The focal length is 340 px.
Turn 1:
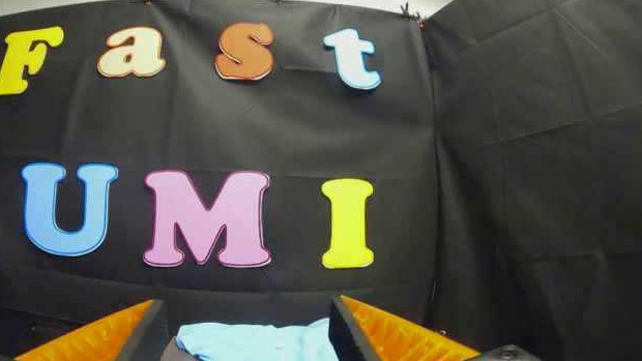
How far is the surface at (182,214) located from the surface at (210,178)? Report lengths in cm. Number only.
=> 14.1
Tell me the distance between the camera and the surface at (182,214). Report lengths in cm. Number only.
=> 86.7
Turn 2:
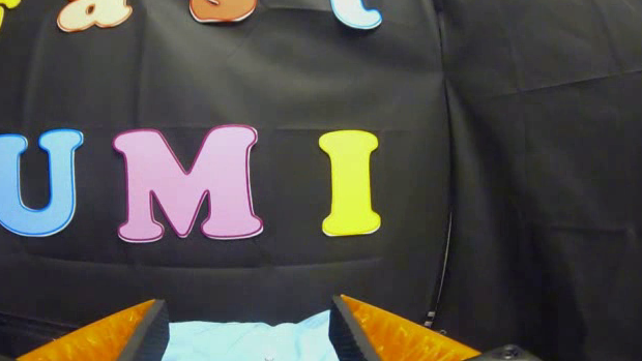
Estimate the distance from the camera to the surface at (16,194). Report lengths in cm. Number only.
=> 60.9
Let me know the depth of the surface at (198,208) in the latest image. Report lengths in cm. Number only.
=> 75.5
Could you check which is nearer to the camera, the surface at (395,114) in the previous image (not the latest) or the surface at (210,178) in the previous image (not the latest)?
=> surface at (210,178) in the previous image (not the latest)
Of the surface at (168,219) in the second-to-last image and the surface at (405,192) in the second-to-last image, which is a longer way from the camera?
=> surface at (405,192) in the second-to-last image
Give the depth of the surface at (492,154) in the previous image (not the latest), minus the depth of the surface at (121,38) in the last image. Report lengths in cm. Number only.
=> 22.4
